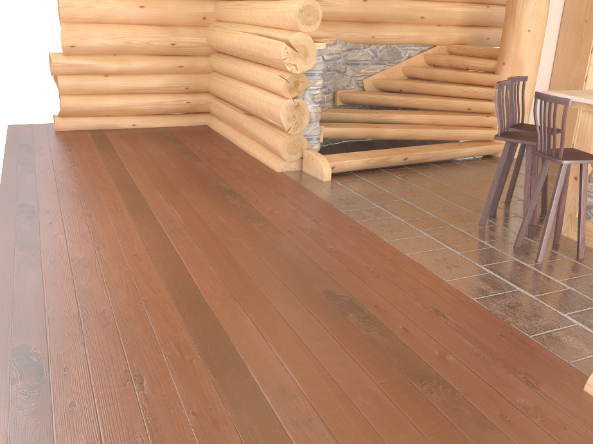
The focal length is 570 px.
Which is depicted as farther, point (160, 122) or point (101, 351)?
point (160, 122)

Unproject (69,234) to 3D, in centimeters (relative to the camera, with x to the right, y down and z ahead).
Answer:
(-191, 10, 482)

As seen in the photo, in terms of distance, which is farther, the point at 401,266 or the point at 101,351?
the point at 401,266

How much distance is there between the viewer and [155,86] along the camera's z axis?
29.3ft

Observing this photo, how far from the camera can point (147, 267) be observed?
4271 mm

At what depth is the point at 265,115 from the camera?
7069mm

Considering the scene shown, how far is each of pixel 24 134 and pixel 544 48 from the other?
752 centimetres

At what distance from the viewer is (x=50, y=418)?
2.70 m

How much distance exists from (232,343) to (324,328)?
0.58m

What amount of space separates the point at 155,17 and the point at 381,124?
3839 mm

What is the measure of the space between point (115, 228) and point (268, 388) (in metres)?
2.60

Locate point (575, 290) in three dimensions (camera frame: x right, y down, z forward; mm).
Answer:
(2039, 500, 4144)

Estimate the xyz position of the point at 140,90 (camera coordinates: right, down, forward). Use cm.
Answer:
(-243, -205, 889)

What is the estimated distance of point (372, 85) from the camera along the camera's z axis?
8443mm

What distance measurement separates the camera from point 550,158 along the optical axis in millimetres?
4380

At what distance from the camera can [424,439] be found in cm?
264

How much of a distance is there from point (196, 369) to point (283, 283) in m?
1.15

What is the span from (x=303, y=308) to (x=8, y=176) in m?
4.28

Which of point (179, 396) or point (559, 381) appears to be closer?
point (179, 396)

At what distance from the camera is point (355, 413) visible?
110 inches

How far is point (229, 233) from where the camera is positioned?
4.95 metres

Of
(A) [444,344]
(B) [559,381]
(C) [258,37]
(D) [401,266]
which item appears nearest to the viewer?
(B) [559,381]

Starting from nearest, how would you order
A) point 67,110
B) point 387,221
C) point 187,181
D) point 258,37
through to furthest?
point 387,221, point 187,181, point 258,37, point 67,110
